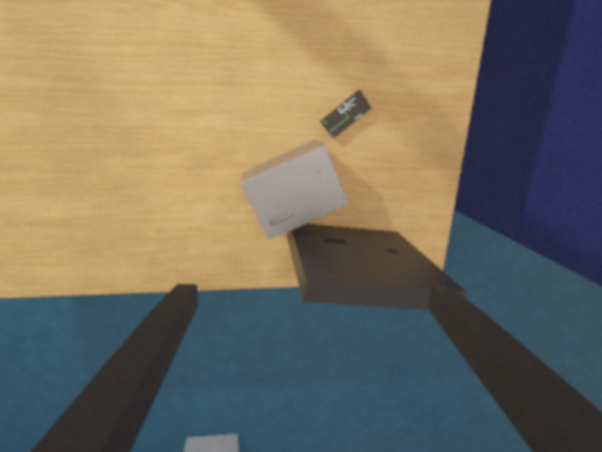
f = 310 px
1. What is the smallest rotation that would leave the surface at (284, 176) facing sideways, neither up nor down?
90°.
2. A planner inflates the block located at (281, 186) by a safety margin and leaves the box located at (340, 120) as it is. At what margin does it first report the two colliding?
1.9 cm.
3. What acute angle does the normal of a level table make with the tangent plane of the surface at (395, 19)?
90°.
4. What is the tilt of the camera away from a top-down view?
23°.
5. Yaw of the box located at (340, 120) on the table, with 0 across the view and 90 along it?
37°.
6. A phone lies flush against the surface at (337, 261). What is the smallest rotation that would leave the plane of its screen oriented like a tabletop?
90°.
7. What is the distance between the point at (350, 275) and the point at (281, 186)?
12.4 cm.
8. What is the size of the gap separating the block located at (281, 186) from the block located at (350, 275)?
1.3 cm.
